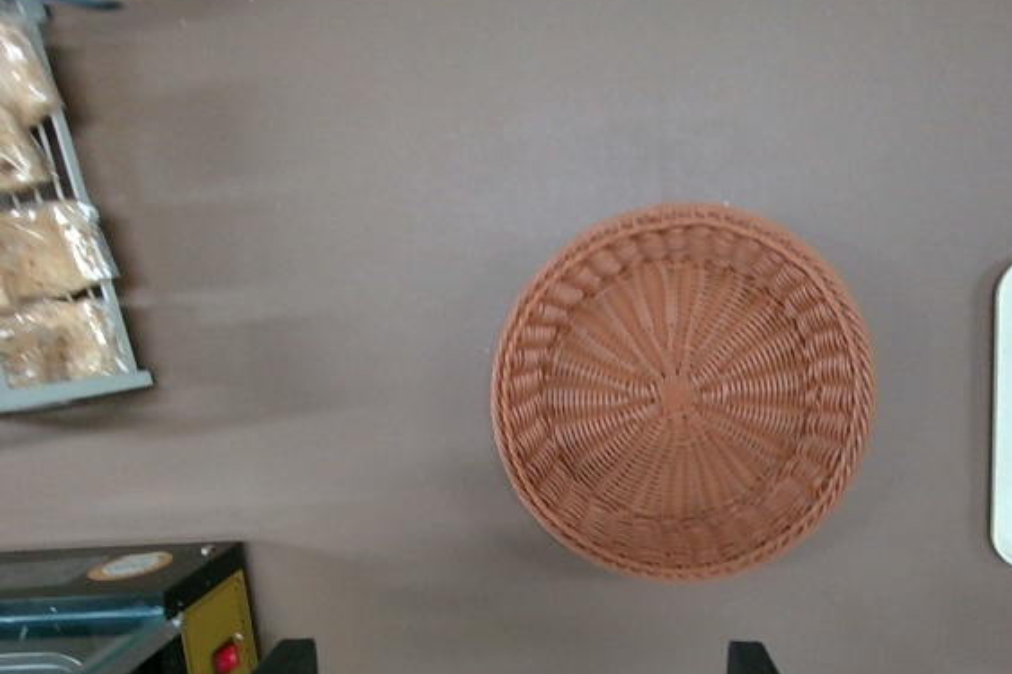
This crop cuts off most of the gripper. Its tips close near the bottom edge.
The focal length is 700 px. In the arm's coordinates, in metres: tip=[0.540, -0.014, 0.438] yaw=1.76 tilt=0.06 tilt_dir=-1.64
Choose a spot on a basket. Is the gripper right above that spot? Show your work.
Basket: pixel (685, 374)
Going straight down, the gripper lands at: (590, 413)
Offset right in the picture ≈ 0.078 m
Offset up in the picture ≈ 0.032 m
Picture right, in the arm's axes = (cos(yaw), sin(yaw)) = (cos(1.76), sin(1.76)) = (-0.188, 0.982)
Picture up, in the arm's axes = (-sin(yaw), cos(yaw)) = (-0.982, -0.188)
Move = offset right × picture right + offset up × picture up = 0.078 × (-0.188, 0.982) + 0.032 × (-0.982, -0.188) = (-0.046, 0.071) m
Goal = tip + move = (0.540, -0.014) + (-0.046, 0.071) = (0.494, 0.057) m
Length of the move = √((-0.046)² + 0.071²) = 0.085 m
Lined up (within 0.02 m)? 0.085 ≥ 0.02, so no
